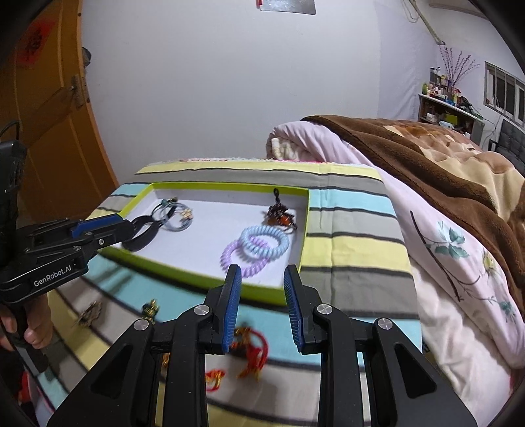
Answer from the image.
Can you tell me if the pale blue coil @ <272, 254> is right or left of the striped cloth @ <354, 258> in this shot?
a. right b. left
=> b
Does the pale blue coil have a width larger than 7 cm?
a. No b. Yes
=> a
